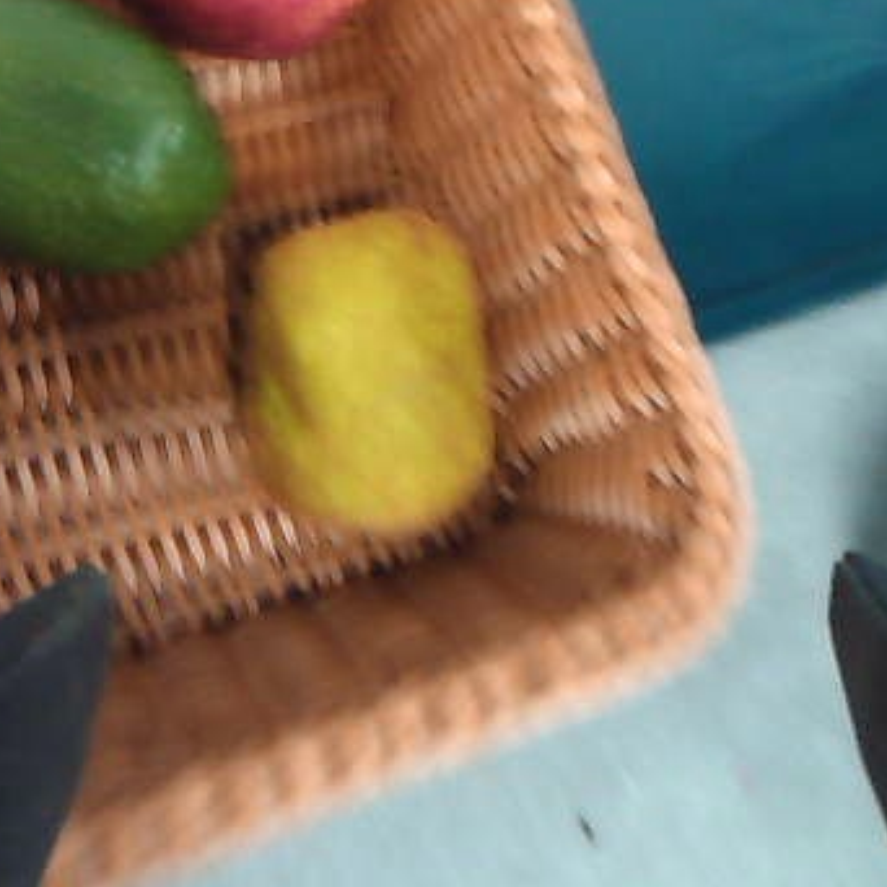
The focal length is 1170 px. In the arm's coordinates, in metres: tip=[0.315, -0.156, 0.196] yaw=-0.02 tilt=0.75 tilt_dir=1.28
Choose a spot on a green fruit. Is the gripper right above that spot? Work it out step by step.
Green fruit: pixel (16, 120)
Where the gripper would land: (340, 671)
Error right in the picture ≈ -0.069 m
Error up in the picture ≈ 0.104 m
Picture right, in the arm's axes = (cos(yaw), sin(yaw)) = (cos(-0.02), sin(-0.02)) = (1.000, -0.020)
Picture up, in the arm's axes = (-sin(yaw), cos(yaw)) = (0.020, 1.000)
Move = error right × picture right + error up × picture up = -0.069 × (1.000, -0.020) + 0.104 × (0.020, 1.000) = (-0.067, 0.105) m
Goal = tip + move = (0.315, -0.156) + (-0.067, 0.105) = (0.248, -0.051) m
Distance to move = √((-0.067)² + 0.105²) = 0.125 m
Lined up (within 0.02 m)? 0.125 ≥ 0.02, so no
